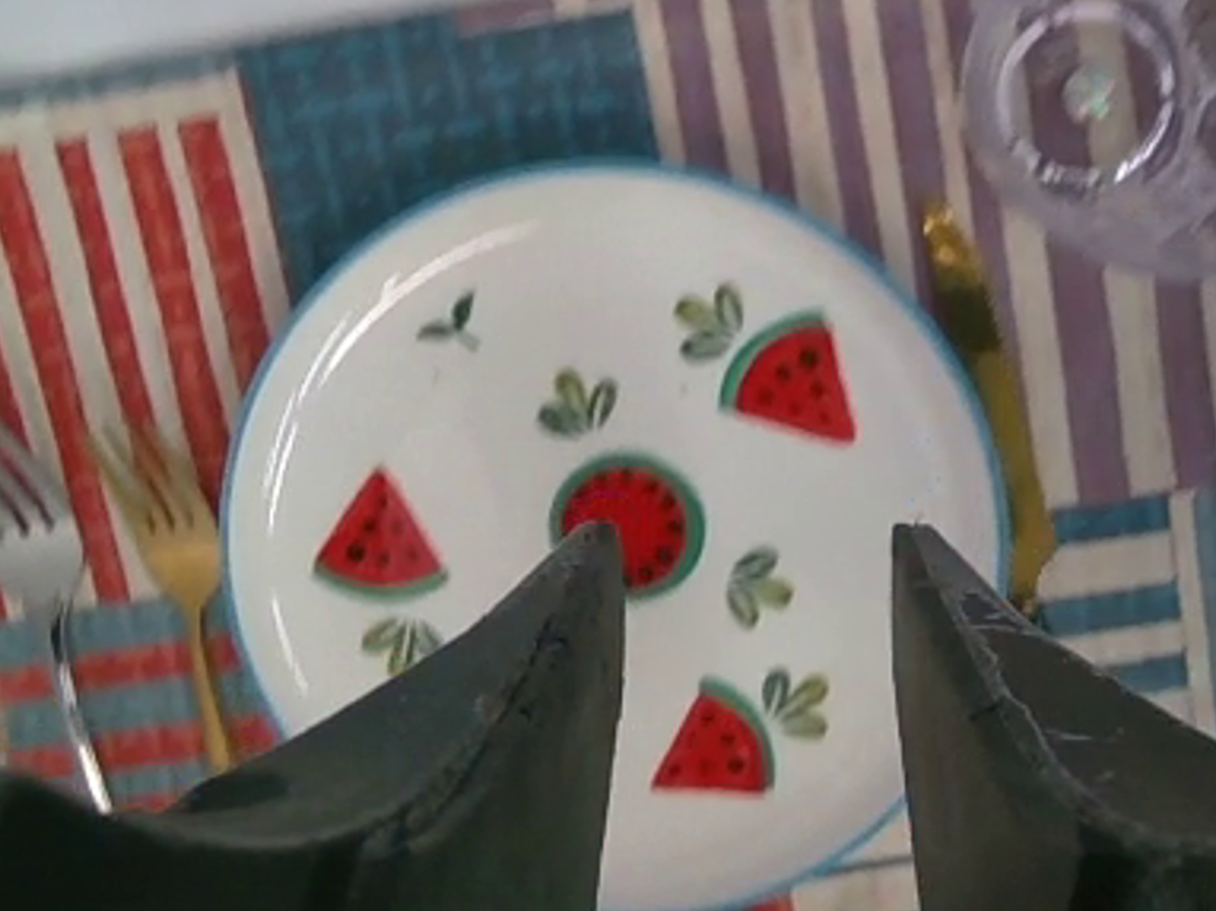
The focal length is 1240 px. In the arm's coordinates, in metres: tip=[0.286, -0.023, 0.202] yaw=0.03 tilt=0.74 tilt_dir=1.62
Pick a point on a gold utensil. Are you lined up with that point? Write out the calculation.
Gold utensil: at (963, 309)
Where the gripper would land if lowered vertically: (779, 377)
Error right in the picture ≈ 0.050 m
Error up in the picture ≈ 0.017 m
Picture right, in the arm's axes = (cos(yaw), sin(yaw)) = (cos(0.03), sin(0.03)) = (1.000, 0.030)
Picture up, in the arm's axes = (-sin(yaw), cos(yaw)) = (-0.030, 1.000)
Move = error right × picture right + error up × picture up = 0.050 × (1.000, 0.030) + 0.017 × (-0.030, 1.000) = (0.049, 0.019) m
Goal = tip + move = (0.286, -0.023) + (0.049, 0.019) = (0.335, -0.004) m
Distance to move = √(0.049² + 0.019²) = 0.053 m
Lined up (within 0.02 m)? 0.053 ≥ 0.02, so no
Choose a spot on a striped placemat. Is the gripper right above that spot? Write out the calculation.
Striped placemat: at (80, 252)
Where the gripper would land if lowered vertically: (779, 377)
Error right in the picture ≈ -0.188 m
Error up in the picture ≈ 0.036 m
Picture right, in the arm's axes = (cos(yaw), sin(yaw)) = (cos(0.03), sin(0.03)) = (1.000, 0.030)
Picture up, in the arm's axes = (-sin(yaw), cos(yaw)) = (-0.030, 1.000)
Move = error right × picture right + error up × picture up = -0.188 × (1.000, 0.030) + 0.036 × (-0.030, 1.000) = (-0.189, 0.030) m
Goal = tip + move = (0.286, -0.023) + (-0.189, 0.030) = (0.097, 0.007) m
Distance to move = √((-0.189)² + 0.030²) = 0.191 m
Lined up (within 0.02 m)? 0.191 ≥ 0.02, so no
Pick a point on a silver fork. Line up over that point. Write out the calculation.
Silver fork: at (11, 493)
Where the gripper would land if lowered vertically: (779, 377)
Error right in the picture ≈ -0.212 m
Error up in the picture ≈ -0.031 m
Picture right, in the arm's axes = (cos(yaw), sin(yaw)) = (cos(0.03), sin(0.03)) = (1.000, 0.030)
Picture up, in the arm's axes = (-sin(yaw), cos(yaw)) = (-0.030, 1.000)
Move = error right × picture right + error up × picture up = -0.212 × (1.000, 0.030) + (-0.031) × (-0.030, 1.000) = (-0.211, -0.037) m
Goal = tip + move = (0.286, -0.023) + (-0.211, -0.037) = (0.075, -0.060) m
Distance to move = √((-0.211)² + (-0.037)²) = 0.214 m
Lined up already (within 0.02 m)? 0.214 ≥ 0.02, so no
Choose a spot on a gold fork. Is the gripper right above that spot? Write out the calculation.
Gold fork: at (160, 493)
Where the gripper would land if lowered vertically: (779, 377)
Error right in the picture ≈ -0.172 m
Error up in the picture ≈ -0.032 m
Picture right, in the arm's axes = (cos(yaw), sin(yaw)) = (cos(0.03), sin(0.03)) = (1.000, 0.030)
Picture up, in the arm's axes = (-sin(yaw), cos(yaw)) = (-0.030, 1.000)
Move = error right × picture right + error up × picture up = -0.172 × (1.000, 0.030) + (-0.032) × (-0.030, 1.000) = (-0.171, -0.037) m
Goal = tip + move = (0.286, -0.023) + (-0.171, -0.037) = (0.115, -0.060) m
Distance to move = √((-0.171)² + (-0.037)²) = 0.175 m
Lined up (within 0.02 m)? 0.175 ≥ 0.02, so no
